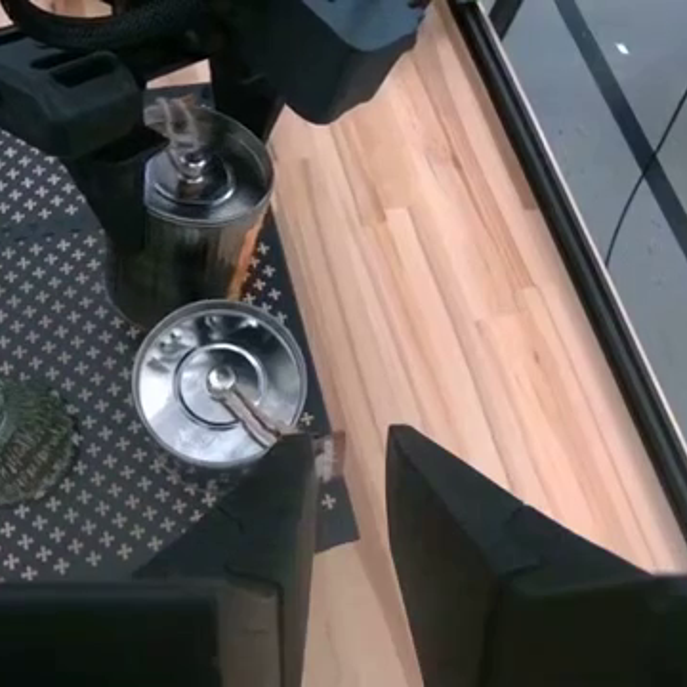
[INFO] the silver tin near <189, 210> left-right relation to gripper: left
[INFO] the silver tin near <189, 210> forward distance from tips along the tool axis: 17.7 centimetres
